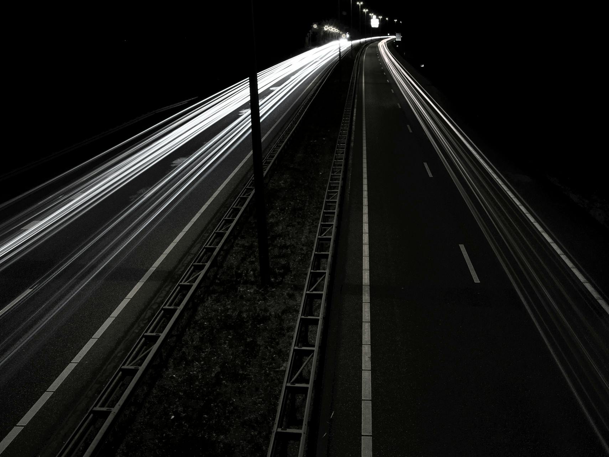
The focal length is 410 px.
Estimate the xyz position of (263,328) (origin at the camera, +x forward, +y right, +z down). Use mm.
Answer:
(8883, -884, 2162)

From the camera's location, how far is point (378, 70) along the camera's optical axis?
169 ft

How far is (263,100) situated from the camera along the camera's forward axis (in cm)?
3346

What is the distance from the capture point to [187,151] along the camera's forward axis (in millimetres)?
21520

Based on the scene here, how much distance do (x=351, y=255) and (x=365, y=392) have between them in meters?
4.94

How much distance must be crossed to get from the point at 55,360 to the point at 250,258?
521cm

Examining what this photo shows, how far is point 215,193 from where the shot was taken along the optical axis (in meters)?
16.0

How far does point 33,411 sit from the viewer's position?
7017 mm

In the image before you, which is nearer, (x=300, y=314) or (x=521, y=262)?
(x=300, y=314)

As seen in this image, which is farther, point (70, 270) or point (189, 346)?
point (70, 270)

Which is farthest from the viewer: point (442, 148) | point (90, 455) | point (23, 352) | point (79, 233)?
point (442, 148)

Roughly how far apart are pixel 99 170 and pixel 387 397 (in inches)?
661

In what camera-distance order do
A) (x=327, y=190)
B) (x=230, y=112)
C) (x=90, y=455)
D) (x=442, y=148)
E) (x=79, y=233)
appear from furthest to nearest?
(x=230, y=112) > (x=442, y=148) > (x=327, y=190) > (x=79, y=233) > (x=90, y=455)

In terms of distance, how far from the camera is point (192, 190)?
53.8 feet

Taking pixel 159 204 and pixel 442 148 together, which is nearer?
pixel 159 204

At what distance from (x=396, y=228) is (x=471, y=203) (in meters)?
3.82

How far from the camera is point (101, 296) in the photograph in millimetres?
9945

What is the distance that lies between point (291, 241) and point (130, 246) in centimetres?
477

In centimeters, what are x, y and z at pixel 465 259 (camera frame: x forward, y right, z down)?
(1123, 450, 85)

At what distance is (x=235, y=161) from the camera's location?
784 inches

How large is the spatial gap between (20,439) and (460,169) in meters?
17.8

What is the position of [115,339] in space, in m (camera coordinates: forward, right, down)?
(8.59, -3.92, 2.30)

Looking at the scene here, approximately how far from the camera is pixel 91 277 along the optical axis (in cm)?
1069
